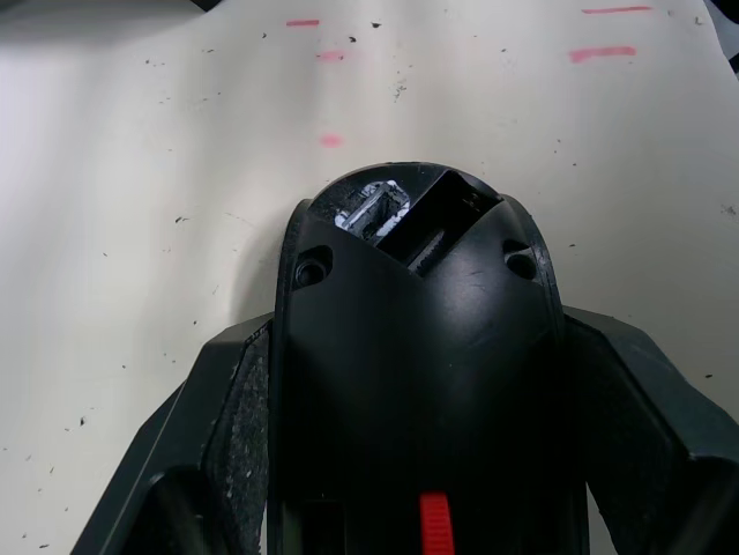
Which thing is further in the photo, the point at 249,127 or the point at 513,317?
the point at 249,127

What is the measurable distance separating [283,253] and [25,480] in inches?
3.16

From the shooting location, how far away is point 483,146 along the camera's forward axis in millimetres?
140

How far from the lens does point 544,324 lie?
8.5cm

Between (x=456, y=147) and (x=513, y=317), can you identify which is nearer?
(x=513, y=317)

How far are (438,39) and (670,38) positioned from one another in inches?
3.23

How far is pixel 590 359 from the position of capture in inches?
2.96

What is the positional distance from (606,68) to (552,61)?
0.72 inches

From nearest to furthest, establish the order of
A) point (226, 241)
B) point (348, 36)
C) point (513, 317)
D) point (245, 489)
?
1. point (245, 489)
2. point (513, 317)
3. point (226, 241)
4. point (348, 36)

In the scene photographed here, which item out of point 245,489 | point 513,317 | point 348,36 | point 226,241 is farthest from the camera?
point 348,36

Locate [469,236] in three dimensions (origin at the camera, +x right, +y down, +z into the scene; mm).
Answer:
(21, -8, 94)

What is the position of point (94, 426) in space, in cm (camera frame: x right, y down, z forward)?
(-6.5, 3.6, 10.7)

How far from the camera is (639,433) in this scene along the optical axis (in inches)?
2.39

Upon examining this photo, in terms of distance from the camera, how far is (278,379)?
81mm

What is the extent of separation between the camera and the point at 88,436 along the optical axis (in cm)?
10.6

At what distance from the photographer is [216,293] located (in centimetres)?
12.1

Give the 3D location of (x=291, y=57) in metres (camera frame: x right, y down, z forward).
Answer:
(-0.027, -0.076, 0.159)

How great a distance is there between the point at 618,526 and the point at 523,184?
92mm

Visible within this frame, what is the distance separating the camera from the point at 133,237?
5.09 inches

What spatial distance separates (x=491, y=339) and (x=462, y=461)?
0.072 ft

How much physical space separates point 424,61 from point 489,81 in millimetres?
23

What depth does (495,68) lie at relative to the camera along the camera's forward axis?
0.504 ft
